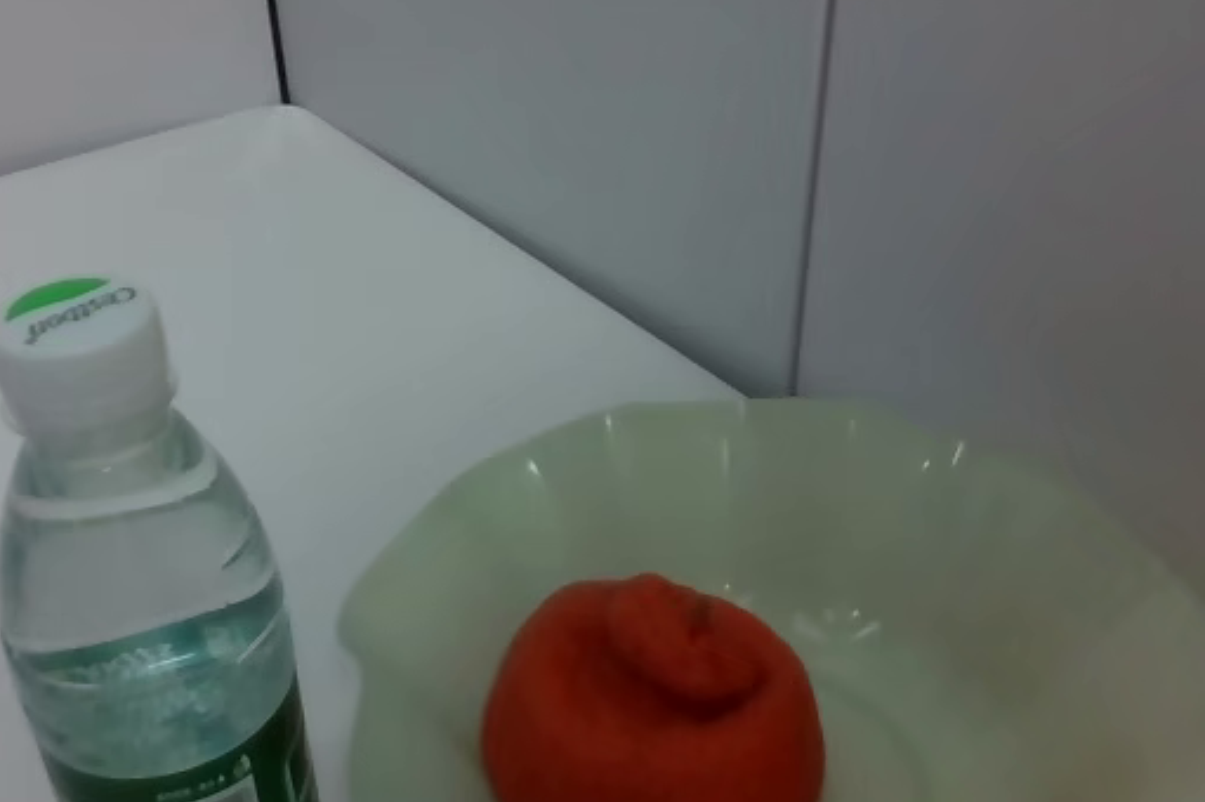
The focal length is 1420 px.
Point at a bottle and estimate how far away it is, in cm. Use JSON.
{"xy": [145, 616], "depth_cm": 28.9}
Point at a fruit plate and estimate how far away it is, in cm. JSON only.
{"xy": [1003, 656], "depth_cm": 40.4}
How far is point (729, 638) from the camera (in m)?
0.365
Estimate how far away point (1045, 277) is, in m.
0.414
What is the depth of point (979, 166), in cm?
42.0
